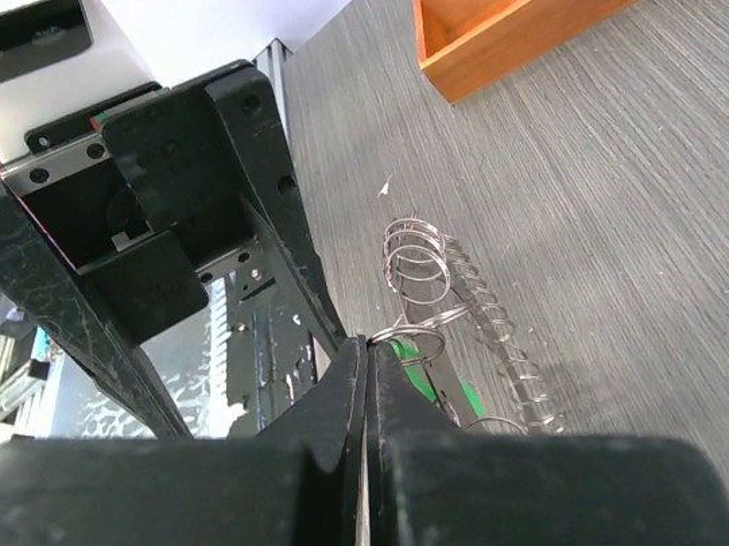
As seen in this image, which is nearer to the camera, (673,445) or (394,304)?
(673,445)

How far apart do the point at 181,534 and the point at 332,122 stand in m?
0.561

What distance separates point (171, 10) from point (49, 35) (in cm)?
60.3

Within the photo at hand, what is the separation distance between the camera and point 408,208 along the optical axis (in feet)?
1.419

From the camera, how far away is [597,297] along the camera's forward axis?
30.1 centimetres

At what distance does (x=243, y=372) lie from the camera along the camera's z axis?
477 mm

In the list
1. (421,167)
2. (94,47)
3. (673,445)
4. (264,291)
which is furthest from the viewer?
(264,291)

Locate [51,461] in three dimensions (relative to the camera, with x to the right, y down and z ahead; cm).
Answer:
(-2.0, 1.2, 3.4)

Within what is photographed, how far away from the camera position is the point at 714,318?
0.257 metres

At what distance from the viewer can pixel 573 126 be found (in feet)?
1.185

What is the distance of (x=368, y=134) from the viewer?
0.512 meters

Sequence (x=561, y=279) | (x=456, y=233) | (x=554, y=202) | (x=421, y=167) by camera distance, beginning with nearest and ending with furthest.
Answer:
(x=561, y=279)
(x=554, y=202)
(x=456, y=233)
(x=421, y=167)

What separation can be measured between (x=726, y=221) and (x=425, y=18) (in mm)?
293

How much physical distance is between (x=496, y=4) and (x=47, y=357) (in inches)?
30.17

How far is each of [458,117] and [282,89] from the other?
0.306 m

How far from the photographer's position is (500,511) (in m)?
0.031

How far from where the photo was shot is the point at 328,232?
48.7cm

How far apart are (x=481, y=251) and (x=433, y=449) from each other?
0.343 meters

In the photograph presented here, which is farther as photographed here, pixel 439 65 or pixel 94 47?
pixel 439 65

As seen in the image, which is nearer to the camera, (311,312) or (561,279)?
(311,312)

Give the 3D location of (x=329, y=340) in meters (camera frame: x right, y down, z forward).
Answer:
(-0.014, 0.027, 0.208)

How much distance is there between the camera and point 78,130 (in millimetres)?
185

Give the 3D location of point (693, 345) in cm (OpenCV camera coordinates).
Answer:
(16.5, 3.6, 25.9)
